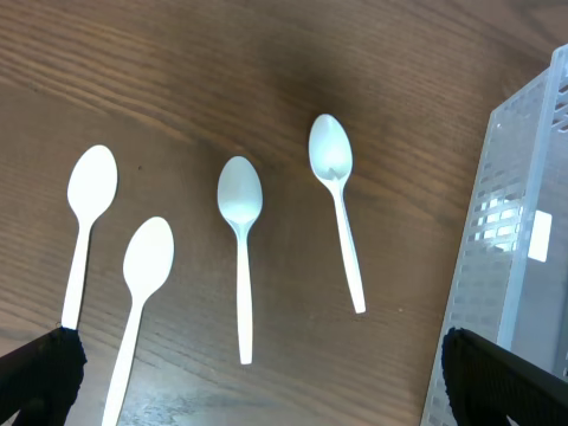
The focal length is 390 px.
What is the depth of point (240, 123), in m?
0.34
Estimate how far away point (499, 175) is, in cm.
30.9
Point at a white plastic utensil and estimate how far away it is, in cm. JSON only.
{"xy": [240, 197], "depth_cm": 31.9}
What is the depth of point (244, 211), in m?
0.32
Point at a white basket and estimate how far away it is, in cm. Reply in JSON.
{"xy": [543, 284], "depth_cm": 33.6}
